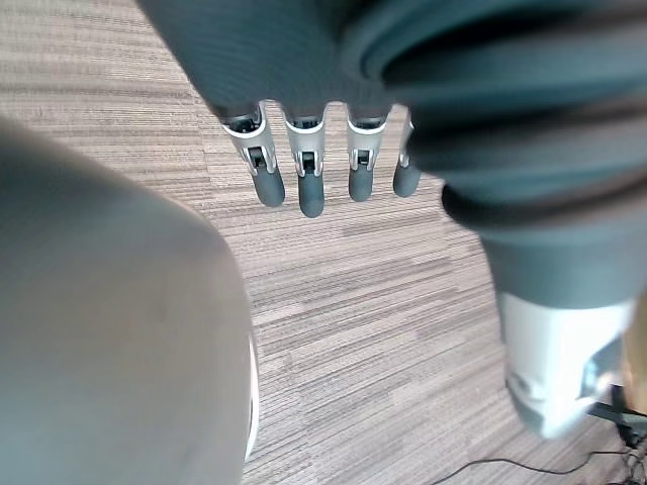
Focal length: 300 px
Tell me how far into the scene the point at (x=400, y=425) sits, measured from the camera. Measure in m.

0.67 m

Pick the farther one: the point at (x=77, y=74) or the point at (x=344, y=375).

the point at (x=344, y=375)

Would you say the point at (x=306, y=364) is behind the point at (x=18, y=176), depth-wise, from the camera's view?

yes

How far do you reckon the point at (x=344, y=375) is from the point at (x=18, y=176), in m?

0.59 m

how far between the point at (x=306, y=364) and the point at (x=235, y=226)
Measure in m.

0.29 m

